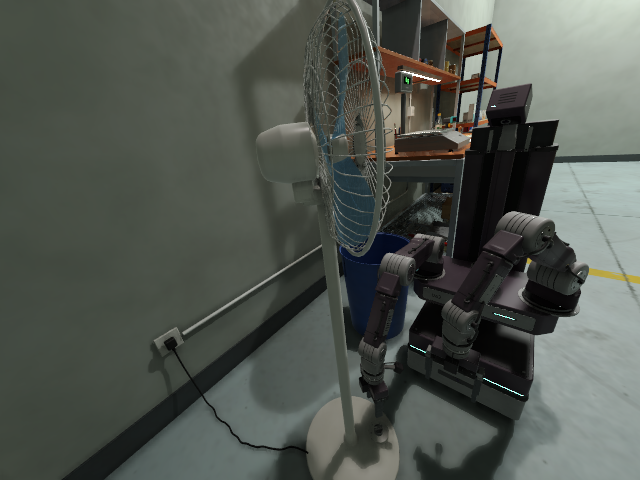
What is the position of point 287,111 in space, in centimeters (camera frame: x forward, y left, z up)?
(117.7, 16.2, 63.9)

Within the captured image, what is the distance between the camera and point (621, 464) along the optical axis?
720 millimetres

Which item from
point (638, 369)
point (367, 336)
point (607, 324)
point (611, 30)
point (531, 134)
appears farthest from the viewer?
point (611, 30)

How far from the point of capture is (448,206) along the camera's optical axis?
2.079 m

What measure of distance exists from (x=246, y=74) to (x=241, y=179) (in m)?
0.427

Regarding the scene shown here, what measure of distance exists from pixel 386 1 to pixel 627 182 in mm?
3961

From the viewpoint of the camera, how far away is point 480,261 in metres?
0.575

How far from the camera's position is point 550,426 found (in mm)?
825

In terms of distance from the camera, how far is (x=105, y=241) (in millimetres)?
733

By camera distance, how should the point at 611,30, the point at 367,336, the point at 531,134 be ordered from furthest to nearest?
1. the point at 611,30
2. the point at 531,134
3. the point at 367,336

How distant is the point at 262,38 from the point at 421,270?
119.6 cm

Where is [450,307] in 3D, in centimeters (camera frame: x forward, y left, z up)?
(59.5, -32.8, -17.0)

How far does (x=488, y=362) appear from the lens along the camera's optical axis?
31.95 inches

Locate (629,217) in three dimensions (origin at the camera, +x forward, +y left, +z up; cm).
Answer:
(216.9, -283.9, 20.6)

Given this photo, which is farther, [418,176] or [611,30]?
[611,30]

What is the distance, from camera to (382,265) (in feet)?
2.382

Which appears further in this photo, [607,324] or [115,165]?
[607,324]

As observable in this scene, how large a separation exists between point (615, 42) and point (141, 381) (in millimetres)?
6919

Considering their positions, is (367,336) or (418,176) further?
(418,176)

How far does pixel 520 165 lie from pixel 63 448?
1.736 m

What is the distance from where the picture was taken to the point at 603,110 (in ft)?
13.023

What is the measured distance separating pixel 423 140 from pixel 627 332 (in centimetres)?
133.2

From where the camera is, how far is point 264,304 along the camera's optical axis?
4.211ft
